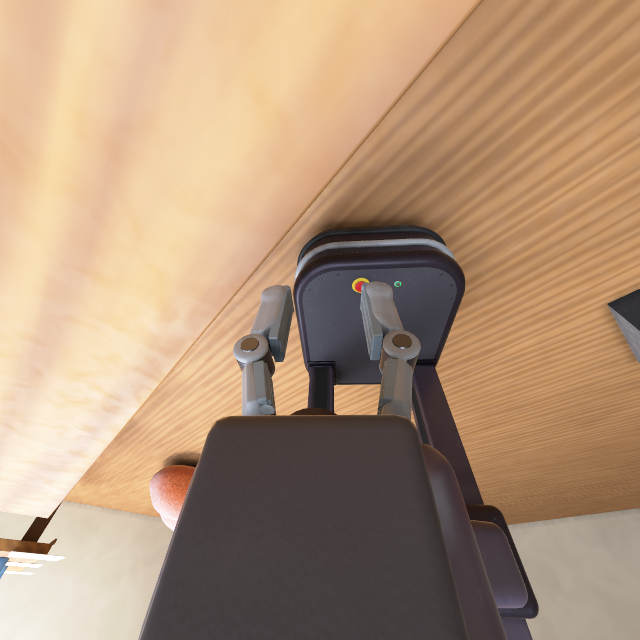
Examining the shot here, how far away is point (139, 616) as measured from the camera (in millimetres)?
3416

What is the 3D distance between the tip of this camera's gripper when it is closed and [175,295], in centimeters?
9.4

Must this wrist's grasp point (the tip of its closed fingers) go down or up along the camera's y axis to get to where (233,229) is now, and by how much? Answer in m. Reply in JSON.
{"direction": "up", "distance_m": 0.039}

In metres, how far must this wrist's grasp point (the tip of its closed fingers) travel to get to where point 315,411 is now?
0.080

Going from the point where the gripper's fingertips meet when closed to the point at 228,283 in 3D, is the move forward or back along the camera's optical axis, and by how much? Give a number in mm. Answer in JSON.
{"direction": "forward", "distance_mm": 27}

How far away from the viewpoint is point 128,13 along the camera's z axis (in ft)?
0.263

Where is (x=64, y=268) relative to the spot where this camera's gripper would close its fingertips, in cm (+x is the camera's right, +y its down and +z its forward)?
(-14.1, -2.4, 2.3)

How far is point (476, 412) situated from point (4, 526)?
206.78 inches

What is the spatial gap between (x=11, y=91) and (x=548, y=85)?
97.4 cm

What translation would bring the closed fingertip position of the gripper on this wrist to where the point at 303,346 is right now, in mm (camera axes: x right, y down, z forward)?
(-59, 94, 773)

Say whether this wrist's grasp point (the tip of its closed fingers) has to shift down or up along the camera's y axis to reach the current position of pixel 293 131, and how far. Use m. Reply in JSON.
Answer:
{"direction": "up", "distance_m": 0.066}

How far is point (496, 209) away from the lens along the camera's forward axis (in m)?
0.829

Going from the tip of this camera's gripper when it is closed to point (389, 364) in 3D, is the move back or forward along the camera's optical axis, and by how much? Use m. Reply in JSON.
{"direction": "back", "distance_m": 0.033}

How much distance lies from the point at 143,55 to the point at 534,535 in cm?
533.7

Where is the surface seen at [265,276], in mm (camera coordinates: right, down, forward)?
(-211, -168, 1024)

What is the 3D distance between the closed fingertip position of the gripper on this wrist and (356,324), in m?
0.699

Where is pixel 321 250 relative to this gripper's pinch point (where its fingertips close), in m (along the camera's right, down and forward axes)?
(0.001, -0.190, 0.620)

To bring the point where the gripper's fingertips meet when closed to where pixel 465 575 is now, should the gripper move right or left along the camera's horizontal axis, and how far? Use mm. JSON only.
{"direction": "right", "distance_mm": 20}

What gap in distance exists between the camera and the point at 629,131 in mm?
687

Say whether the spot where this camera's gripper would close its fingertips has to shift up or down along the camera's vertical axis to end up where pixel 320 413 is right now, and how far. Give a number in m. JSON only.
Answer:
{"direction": "down", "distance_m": 0.019}
